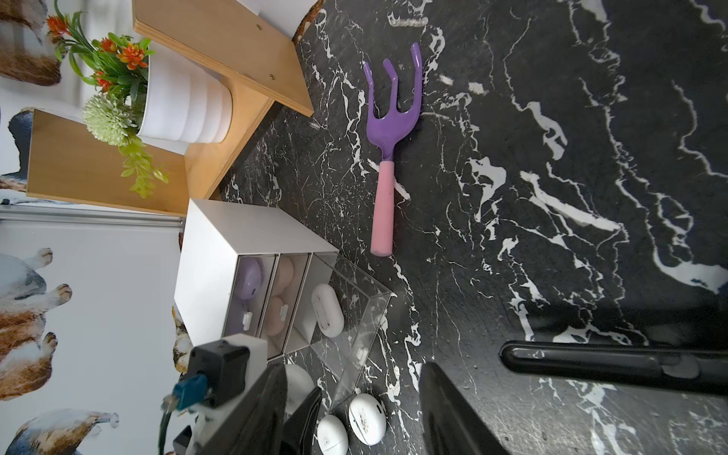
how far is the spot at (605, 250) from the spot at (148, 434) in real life About 97.7 centimetres.
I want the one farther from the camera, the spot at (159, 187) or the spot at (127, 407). The spot at (127, 407).
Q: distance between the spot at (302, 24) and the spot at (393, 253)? About 41.6 centimetres.
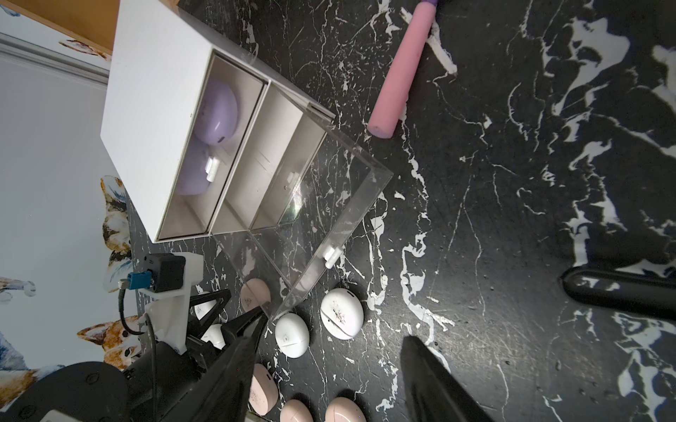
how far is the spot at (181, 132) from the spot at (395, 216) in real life About 19.5 centimetres.
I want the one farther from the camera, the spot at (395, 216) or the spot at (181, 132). The spot at (395, 216).
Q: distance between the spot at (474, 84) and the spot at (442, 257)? About 13.7 centimetres.
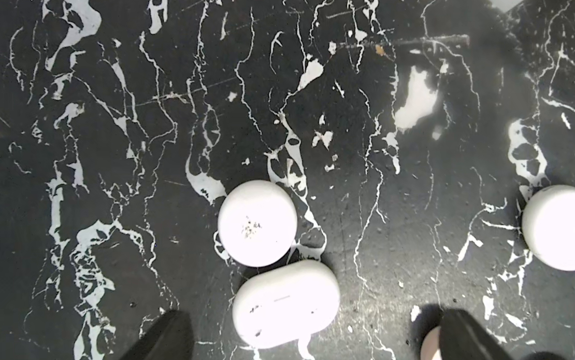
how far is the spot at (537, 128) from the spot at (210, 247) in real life About 23.6 centimetres.
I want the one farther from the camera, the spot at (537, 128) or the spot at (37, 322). The spot at (37, 322).
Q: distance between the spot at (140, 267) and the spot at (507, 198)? About 25.1 centimetres.
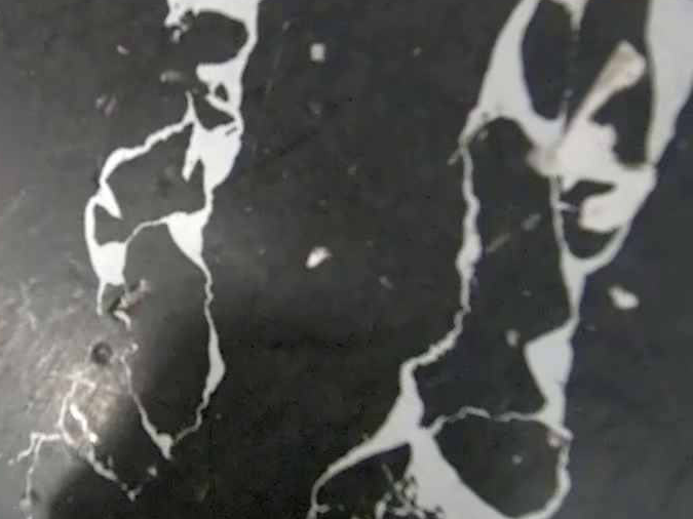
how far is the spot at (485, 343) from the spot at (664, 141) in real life About 3.2 centimetres.
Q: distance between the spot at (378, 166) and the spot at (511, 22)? About 2.3 centimetres.
